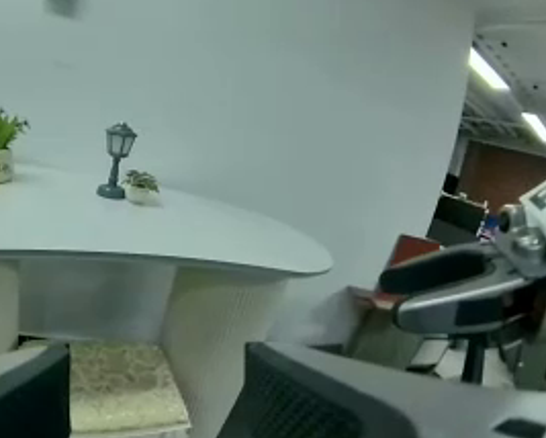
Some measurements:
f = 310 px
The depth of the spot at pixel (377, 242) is 166.3 centimetres.
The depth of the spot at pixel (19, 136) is 68.5 centimetres.
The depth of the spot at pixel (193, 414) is 80.0 centimetres.
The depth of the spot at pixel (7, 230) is 36.3 centimetres.
